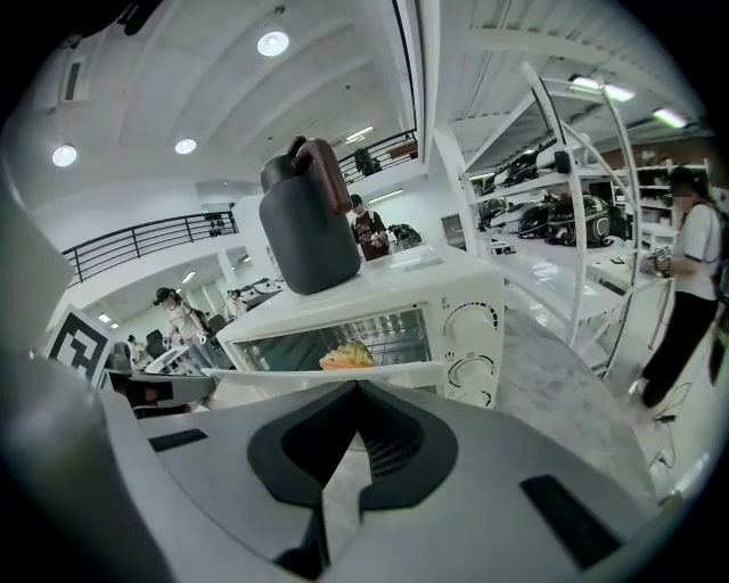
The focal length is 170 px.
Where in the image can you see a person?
[688, 285]

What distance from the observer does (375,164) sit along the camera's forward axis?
4.584 m

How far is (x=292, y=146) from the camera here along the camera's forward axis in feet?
0.619

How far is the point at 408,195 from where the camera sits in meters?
4.750

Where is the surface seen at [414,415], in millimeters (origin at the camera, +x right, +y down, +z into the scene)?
(23, 53, 63)

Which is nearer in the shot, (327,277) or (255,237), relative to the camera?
(327,277)

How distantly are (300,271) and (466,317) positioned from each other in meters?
0.213

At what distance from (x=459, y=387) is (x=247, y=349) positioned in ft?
1.152

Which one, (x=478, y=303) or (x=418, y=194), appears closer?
(x=478, y=303)

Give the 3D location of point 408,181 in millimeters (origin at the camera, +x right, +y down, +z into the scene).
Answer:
(1475, -3445, 4584)

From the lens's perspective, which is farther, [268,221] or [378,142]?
[378,142]

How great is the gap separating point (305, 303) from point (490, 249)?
3095 millimetres

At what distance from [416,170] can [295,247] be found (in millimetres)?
5709

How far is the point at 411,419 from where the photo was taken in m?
0.061

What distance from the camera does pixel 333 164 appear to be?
0.167 m

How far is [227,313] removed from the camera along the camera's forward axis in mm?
3387

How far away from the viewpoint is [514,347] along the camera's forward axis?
31.4 cm

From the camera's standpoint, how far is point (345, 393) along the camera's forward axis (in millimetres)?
89
